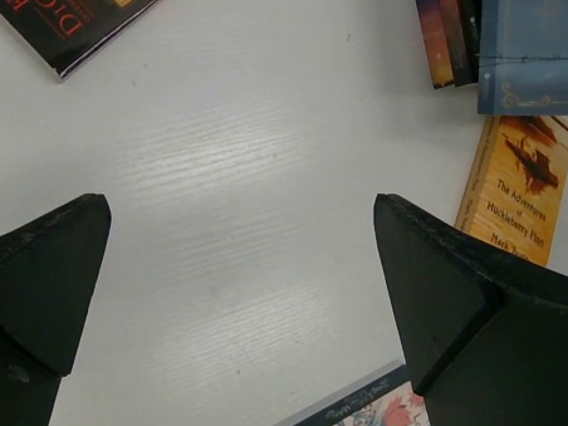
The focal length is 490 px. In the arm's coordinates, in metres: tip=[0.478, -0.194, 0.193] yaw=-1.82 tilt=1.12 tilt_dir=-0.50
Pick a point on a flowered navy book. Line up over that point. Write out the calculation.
Flowered navy book: pixel (376, 412)
Going straight down, the gripper lands at: (121, 220)
Gap right in the image ≈ 0.183 m
Gap up in the image ≈ -0.138 m
Image right, in the arm's axes = (cos(yaw), sin(yaw)) = (cos(-1.82), sin(-1.82)) = (-0.247, -0.969)
Image up, in the arm's axes = (-sin(yaw), cos(yaw)) = (0.969, -0.247)
Move = gap right × image right + gap up × image up = 0.183 × (-0.247, -0.969) + (-0.138) × (0.969, -0.247) = (-0.179, -0.143) m
Target = tip + move = (0.478, -0.194) + (-0.179, -0.143) = (0.299, -0.337) m
Distance to move = √((-0.179)² + (-0.143)²) = 0.229 m
Lined up to begin with (within 0.02 m)? 0.229 ≥ 0.02, so no
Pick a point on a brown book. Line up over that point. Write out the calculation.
Brown book: pixel (519, 174)
Going straight down, the gripper lands at: (121, 220)
Gap right in the image ≈ 0.359 m
Gap up in the image ≈ 0.043 m
Image right, in the arm's axes = (cos(yaw), sin(yaw)) = (cos(-1.82), sin(-1.82)) = (-0.247, -0.969)
Image up, in the arm's axes = (-sin(yaw), cos(yaw)) = (0.969, -0.247)
Move = gap right × image right + gap up × image up = 0.359 × (-0.247, -0.969) + 0.043 × (0.969, -0.247) = (-0.047, -0.358) m
Target = tip + move = (0.478, -0.194) + (-0.047, -0.358) = (0.431, -0.552) m
Distance to move = √((-0.047)² + (-0.358)²) = 0.361 m
Lined up to begin with (within 0.02 m)? 0.361 ≥ 0.02, so no
